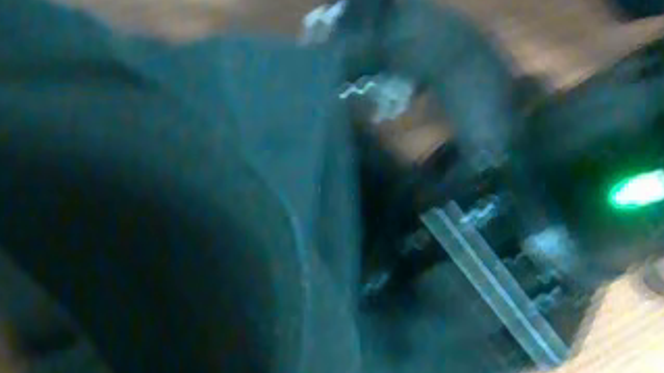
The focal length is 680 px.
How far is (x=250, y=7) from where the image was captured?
33.3cm

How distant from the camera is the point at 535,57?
1.272 feet

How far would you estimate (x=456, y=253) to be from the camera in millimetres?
208

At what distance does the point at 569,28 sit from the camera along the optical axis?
40.3 cm

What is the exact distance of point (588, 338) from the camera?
13.80 inches

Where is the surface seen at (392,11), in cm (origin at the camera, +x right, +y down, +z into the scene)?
(2.0, -6.0, 23.5)

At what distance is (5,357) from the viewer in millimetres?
252

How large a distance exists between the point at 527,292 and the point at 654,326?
7.58 inches

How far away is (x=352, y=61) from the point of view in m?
0.23

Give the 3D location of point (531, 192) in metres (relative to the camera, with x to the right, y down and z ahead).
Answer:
(0.057, 0.002, 0.205)

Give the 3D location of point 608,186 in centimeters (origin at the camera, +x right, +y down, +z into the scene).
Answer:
(7.3, 0.0, 19.0)

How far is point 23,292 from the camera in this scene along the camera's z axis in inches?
10.27

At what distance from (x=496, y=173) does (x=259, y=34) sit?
161 millimetres

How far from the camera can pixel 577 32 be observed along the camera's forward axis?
40.4cm
